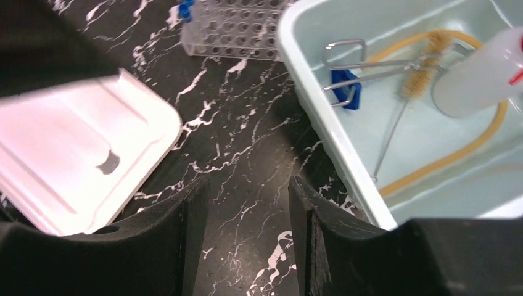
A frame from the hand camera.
**After a quarter turn clockwise of the image, which of the white lid or the wash bottle at pixel (481, 74) lies closer to the left edge?**
the white lid

**Would cropping away the left half of the photo leave the wash bottle at pixel (481, 74) in it?**
yes

**If each object's y is its pixel distance from the top edge of the image, which is farther from zero, the white lid or the wash bottle at pixel (481, 74)?**
the white lid

**Turning the camera which way, left or right, would fail to move the white lid toward the centre of the frame?**
right

